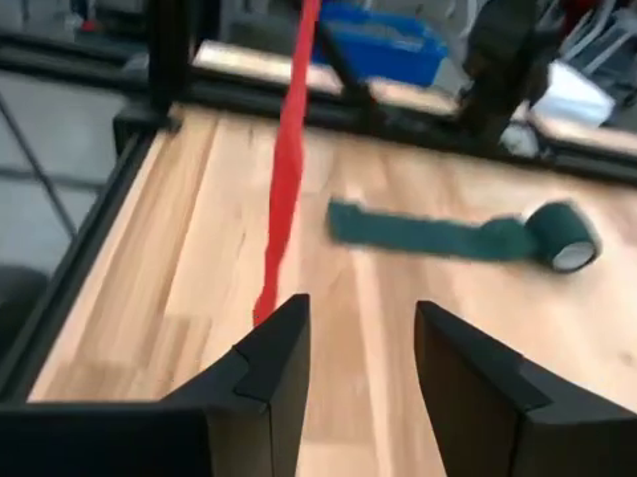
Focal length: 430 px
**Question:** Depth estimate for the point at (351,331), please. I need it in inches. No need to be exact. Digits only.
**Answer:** 11

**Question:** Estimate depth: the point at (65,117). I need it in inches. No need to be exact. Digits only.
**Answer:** 71

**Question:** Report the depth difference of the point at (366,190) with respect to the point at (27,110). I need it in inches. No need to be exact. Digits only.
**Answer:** -54

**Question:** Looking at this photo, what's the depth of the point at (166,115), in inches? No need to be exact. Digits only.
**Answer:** 17

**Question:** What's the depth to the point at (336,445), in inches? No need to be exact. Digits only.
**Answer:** 9

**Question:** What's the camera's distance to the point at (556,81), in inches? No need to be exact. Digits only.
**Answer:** 66

